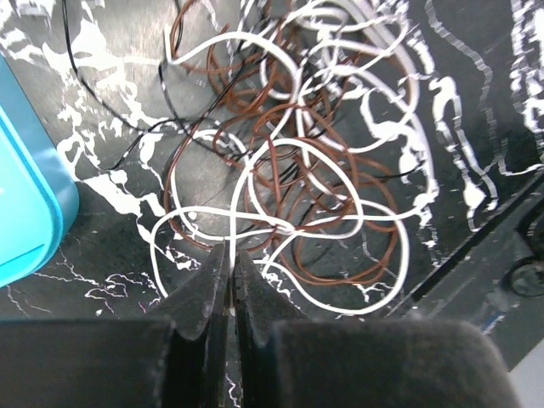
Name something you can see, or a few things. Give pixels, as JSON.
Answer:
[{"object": "cables", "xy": [290, 170]}]

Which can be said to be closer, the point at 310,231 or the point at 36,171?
the point at 36,171

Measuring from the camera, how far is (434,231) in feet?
0.862

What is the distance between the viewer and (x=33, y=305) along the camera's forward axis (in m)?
0.175

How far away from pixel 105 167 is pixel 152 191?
1.02 inches

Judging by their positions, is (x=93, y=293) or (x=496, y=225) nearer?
(x=93, y=293)

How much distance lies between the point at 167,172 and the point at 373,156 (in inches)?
4.95

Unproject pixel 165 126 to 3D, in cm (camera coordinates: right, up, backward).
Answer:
(-5.5, 4.0, -18.4)

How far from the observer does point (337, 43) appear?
210 mm

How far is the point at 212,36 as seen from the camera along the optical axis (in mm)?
185

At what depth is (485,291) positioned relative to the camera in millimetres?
294

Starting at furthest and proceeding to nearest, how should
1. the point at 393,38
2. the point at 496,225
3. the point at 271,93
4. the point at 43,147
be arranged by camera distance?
the point at 496,225 → the point at 393,38 → the point at 271,93 → the point at 43,147

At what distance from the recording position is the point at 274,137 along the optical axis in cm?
20.6

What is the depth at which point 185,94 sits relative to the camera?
185 millimetres

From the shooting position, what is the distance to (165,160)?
187 millimetres

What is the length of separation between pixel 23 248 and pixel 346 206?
178mm

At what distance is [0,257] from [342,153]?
189mm

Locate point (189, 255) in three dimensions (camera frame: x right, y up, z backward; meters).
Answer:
(-0.046, -0.029, -0.201)
